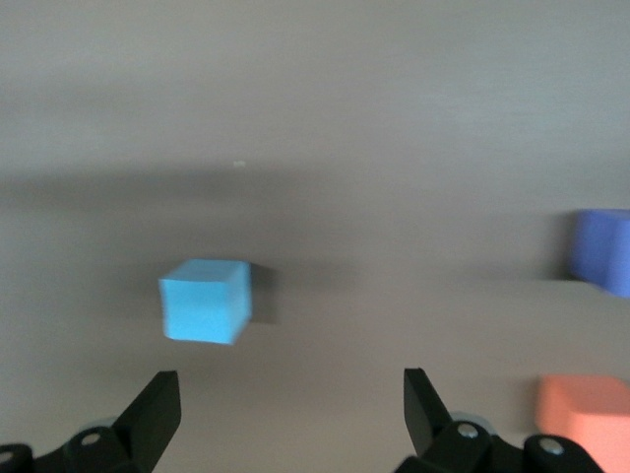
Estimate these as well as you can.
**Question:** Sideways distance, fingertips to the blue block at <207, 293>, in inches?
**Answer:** left by 3.2 inches

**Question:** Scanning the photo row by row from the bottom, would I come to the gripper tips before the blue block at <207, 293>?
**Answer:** yes

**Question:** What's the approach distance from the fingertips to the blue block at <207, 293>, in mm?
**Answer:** 160 millimeters

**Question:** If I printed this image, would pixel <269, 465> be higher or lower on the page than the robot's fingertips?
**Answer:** lower

